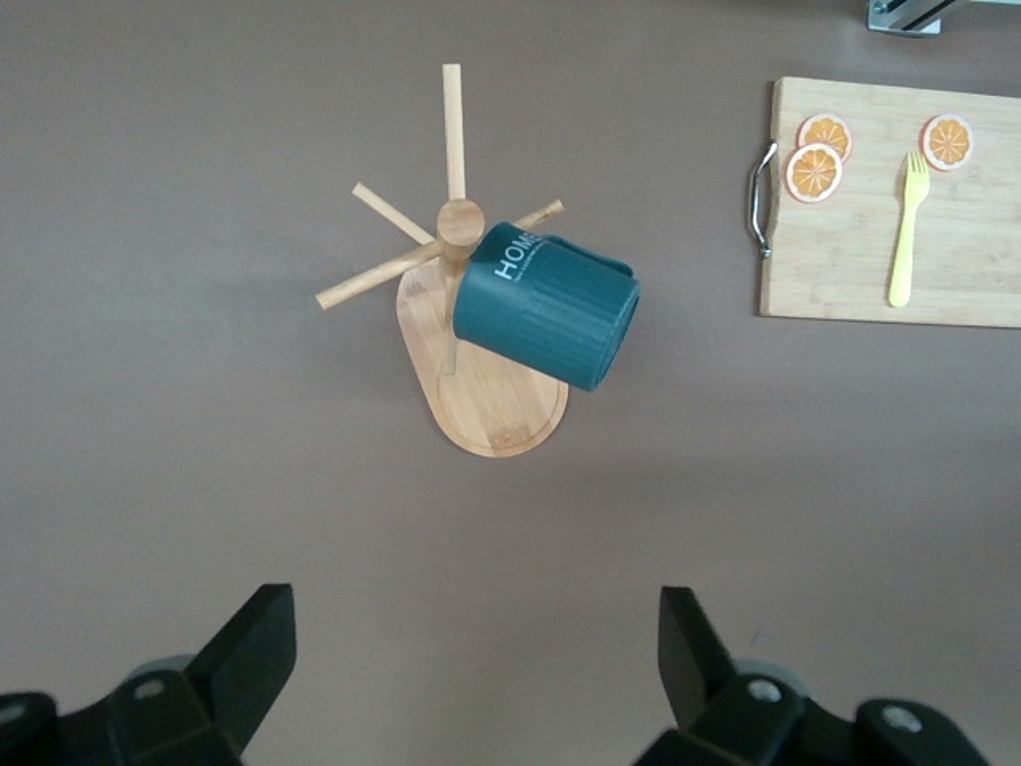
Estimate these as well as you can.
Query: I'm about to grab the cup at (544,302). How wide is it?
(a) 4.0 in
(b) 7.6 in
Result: a
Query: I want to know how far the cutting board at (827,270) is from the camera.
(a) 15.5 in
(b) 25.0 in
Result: b
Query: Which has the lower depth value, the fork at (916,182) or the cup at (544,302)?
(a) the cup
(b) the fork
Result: a
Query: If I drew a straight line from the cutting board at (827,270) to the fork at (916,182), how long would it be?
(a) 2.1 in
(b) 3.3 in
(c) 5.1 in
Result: c
